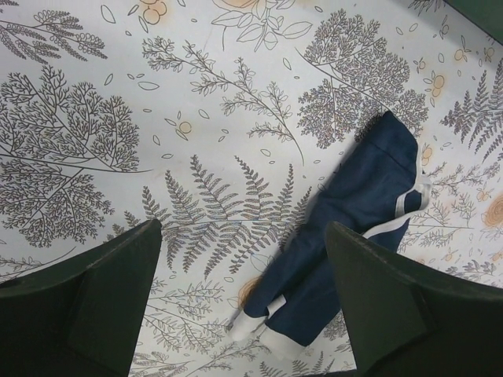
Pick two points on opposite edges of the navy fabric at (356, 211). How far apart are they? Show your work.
Physical size ≈ 19.6 cm
Endpoints: (275, 330), (410, 134)
Size in pixels = √((410 − 275)² + (330 − 134)²) = 238 px
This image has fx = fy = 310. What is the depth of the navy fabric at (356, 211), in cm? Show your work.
Distance from the camera = focal length × physical size / size in pixels = 310 × 19.6 / 238 = 25.5 cm
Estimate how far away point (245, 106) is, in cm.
19.8
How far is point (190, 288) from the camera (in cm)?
24.3
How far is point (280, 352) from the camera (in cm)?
28.7
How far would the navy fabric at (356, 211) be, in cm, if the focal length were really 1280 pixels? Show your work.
Distance from the camera = focal length × physical size / size in pixels = 1280 × 19.6 / 238 = 105.4 cm
